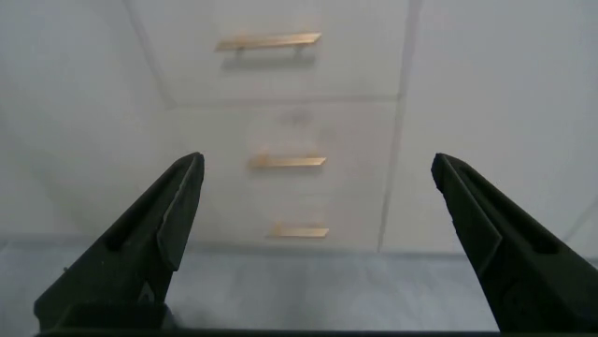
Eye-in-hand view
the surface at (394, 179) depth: 24.4 inches
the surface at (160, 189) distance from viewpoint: 3.9 inches
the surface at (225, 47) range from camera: 17.8 inches
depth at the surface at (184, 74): 19.4 inches
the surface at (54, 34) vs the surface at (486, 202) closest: the surface at (486, 202)
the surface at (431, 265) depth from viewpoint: 30.5 inches
